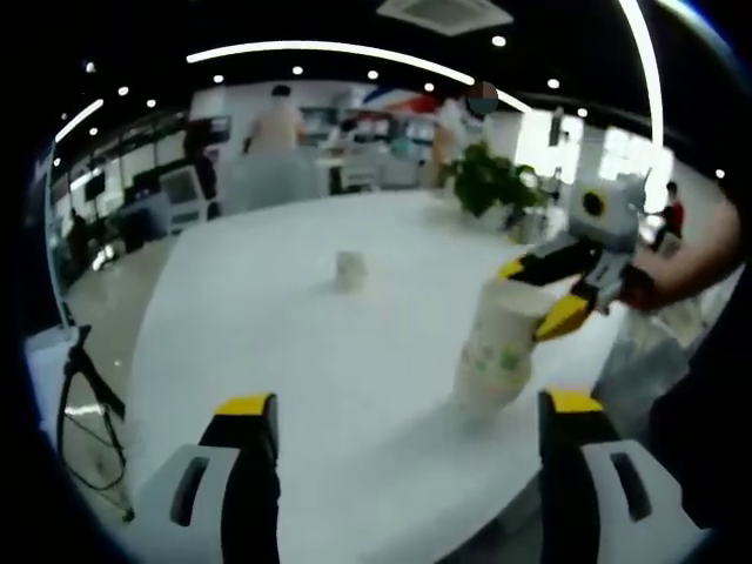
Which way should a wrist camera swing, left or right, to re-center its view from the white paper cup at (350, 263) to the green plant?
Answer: right
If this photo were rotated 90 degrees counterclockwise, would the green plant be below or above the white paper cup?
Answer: above
